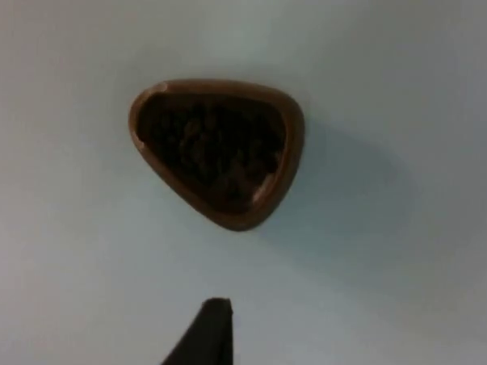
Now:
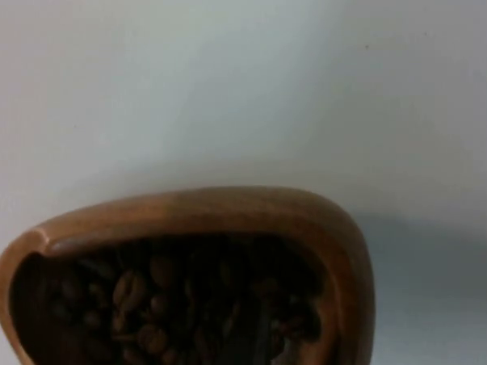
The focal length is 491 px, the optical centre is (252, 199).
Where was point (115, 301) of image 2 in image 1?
[186, 130]
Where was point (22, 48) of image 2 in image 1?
[169, 7]
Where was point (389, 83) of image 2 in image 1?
[332, 61]
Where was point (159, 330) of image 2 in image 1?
[202, 148]
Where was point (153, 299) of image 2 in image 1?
[202, 134]
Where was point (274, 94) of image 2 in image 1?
[280, 54]
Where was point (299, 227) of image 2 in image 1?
[277, 108]
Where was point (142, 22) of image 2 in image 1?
[228, 8]
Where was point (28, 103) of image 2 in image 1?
[165, 34]
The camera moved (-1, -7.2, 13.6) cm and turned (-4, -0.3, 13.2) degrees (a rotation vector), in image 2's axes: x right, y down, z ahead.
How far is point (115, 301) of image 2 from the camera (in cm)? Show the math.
Same point in image 1: (186, 130)
Lens distortion: small
Without the rotation = (186, 130) rotated by (4, 0.3, -13.2) degrees = (170, 112)
Parallax in y = 112 - 301 = -189 px
Pixels from centre = 112 - 199 = -87 px
Depth = (focal length · move down - pixels from centre · move ahead) / parallax = (491 · (-7.2) - (-87) · 13.6) / (-189) = (-3535.2 - (-1183.2)) / (-189) = -2352 / (-189) = 12.4 cm
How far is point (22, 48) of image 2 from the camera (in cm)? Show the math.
Same point in image 1: (169, 7)
Lens distortion: small
Without the rotation = (169, 7) rotated by (4, 0.3, -13.2) degrees = (122, -8)
Parallax in x = 122 - 22 = 100 px
Pixels from centre = 122 - 252 = -130 px
Depth = (focal length · move right - pixels from centre · move ahead) / parallax = (491 · (-1) - (-130) · 13.6) / 100 = (-491 - (-1768)) / 100 = 1277 / 100 = 12.8 cm
